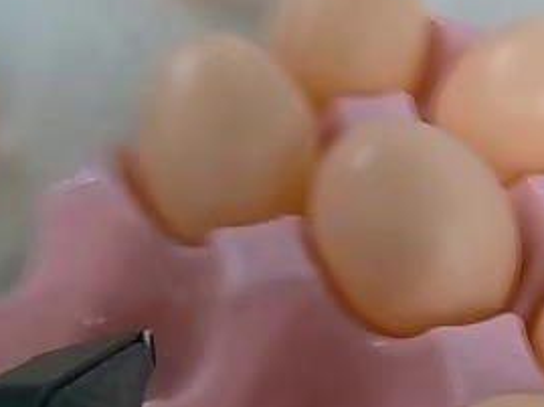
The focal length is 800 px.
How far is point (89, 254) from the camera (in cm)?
14.7
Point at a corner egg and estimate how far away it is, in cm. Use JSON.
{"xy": [413, 229], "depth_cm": 14.1}
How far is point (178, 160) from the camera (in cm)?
15.1
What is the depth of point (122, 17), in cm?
21.2
